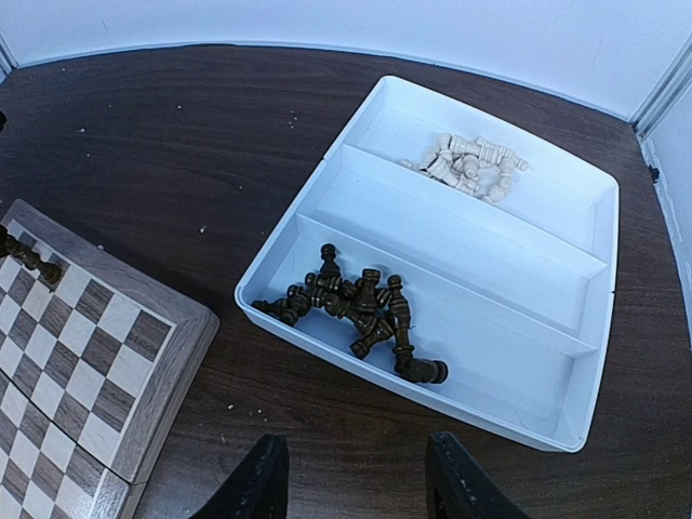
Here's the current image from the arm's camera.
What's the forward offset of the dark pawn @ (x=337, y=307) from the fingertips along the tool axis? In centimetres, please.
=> around 15.6 centimetres
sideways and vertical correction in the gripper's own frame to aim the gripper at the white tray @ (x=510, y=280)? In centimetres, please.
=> right by 13.3 centimetres and down by 4.8 centimetres
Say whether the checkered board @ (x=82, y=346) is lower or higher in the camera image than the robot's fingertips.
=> higher
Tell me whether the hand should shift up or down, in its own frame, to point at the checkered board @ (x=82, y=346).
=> down
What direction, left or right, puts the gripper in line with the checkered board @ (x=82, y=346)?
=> left
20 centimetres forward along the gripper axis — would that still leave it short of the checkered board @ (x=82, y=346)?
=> no
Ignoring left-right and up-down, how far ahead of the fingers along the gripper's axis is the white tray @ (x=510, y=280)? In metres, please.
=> around 0.197 metres
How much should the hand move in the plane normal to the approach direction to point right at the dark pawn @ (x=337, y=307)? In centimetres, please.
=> left by 1.2 centimetres and down by 4.7 centimetres
